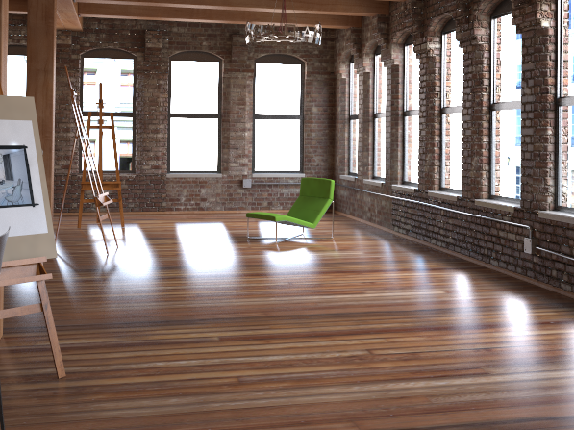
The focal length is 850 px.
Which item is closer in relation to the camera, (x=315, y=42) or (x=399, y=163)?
(x=315, y=42)

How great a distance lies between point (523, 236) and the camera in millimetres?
8107

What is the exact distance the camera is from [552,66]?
7.67 metres

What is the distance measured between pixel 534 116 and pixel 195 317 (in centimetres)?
367

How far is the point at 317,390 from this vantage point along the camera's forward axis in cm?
466

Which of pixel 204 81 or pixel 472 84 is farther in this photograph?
pixel 204 81

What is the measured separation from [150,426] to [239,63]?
1138cm

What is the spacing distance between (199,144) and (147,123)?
984 millimetres

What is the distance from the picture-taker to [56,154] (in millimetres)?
14551

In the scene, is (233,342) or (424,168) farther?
(424,168)

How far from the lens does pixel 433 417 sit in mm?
4198

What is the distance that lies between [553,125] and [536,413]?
411 cm

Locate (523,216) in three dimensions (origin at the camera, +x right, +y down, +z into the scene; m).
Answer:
(2.28, 0.02, 8.11)

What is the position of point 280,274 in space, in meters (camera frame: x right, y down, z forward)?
(-0.06, 0.58, 8.46)

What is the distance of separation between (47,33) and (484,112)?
4.99 meters

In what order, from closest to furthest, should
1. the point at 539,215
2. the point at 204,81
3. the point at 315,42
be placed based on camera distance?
the point at 539,215, the point at 315,42, the point at 204,81

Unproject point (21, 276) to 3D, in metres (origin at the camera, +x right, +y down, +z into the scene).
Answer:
(-1.44, 0.33, 4.83)

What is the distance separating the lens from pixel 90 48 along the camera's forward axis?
1445 centimetres

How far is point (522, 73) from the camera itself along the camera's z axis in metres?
8.01

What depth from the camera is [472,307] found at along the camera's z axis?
6.83 meters

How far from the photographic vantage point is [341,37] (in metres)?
14.6

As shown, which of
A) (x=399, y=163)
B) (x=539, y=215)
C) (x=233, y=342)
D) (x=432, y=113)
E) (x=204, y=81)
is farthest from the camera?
(x=204, y=81)

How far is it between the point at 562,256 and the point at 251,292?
8.91 ft
